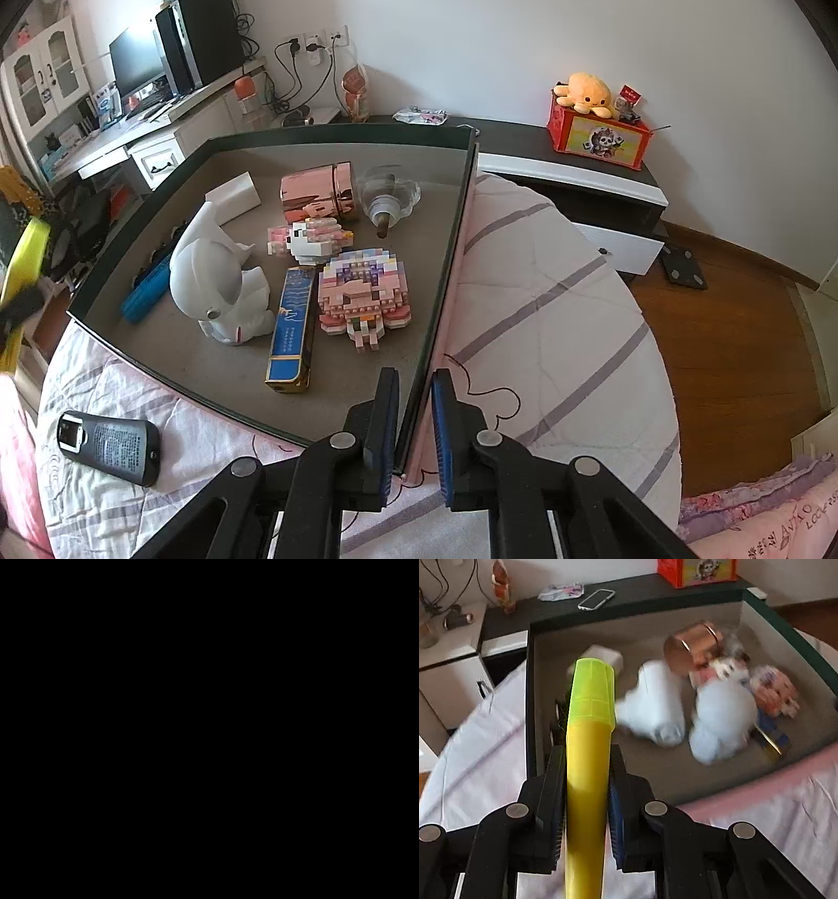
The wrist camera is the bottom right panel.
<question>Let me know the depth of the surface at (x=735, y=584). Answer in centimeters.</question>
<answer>109.8 cm</answer>
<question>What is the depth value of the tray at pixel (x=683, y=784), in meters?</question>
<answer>0.227 m</answer>
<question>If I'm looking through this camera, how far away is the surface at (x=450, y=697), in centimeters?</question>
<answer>94.4 cm</answer>
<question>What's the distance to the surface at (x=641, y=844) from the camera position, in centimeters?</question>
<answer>7.4 cm</answer>
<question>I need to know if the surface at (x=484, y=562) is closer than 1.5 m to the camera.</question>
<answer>Yes</answer>
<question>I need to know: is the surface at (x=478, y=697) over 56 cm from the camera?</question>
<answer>Yes</answer>
